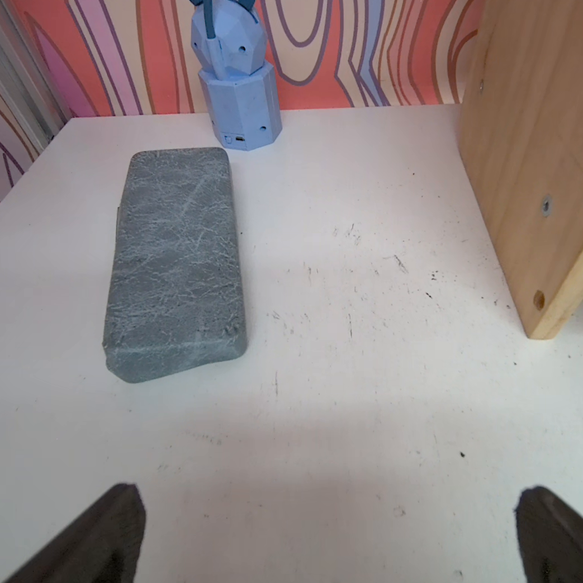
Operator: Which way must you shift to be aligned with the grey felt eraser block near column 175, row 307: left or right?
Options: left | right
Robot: left
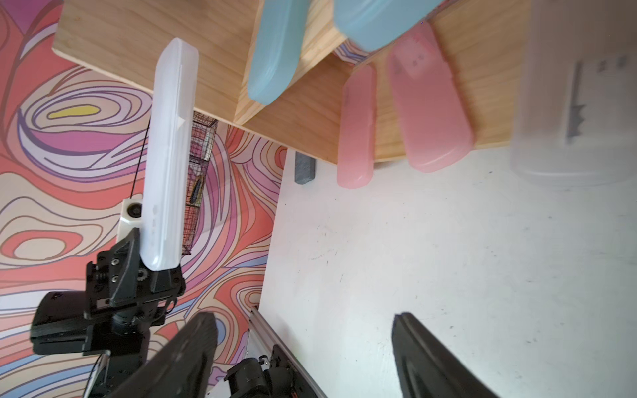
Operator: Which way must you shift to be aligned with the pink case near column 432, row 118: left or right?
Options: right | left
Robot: right
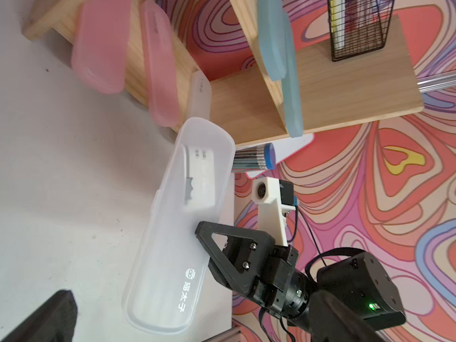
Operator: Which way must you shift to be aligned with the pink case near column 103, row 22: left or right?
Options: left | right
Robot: left
